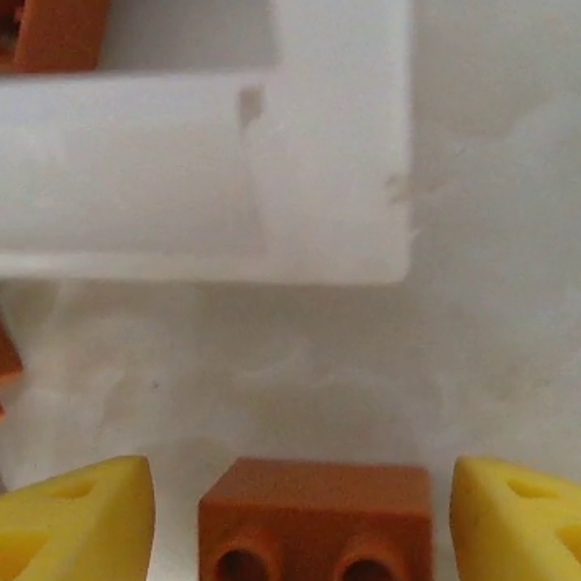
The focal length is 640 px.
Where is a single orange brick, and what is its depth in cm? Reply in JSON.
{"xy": [315, 542], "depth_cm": 7.8}
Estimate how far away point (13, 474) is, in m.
0.113
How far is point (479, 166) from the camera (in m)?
0.099
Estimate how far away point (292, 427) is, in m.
0.104
